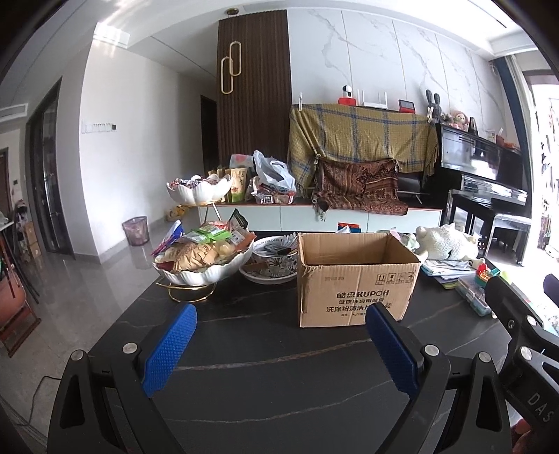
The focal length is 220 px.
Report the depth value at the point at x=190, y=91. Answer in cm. About 282.3 cm.
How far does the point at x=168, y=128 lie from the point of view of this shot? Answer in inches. Somewhere near 99.0 in.
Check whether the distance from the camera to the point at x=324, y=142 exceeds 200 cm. No
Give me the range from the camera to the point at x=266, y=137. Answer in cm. That's 169.7 cm.
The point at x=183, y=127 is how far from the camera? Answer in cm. About 290.5 cm from the camera.
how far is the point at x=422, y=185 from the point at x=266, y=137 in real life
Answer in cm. roughly 141.0 cm
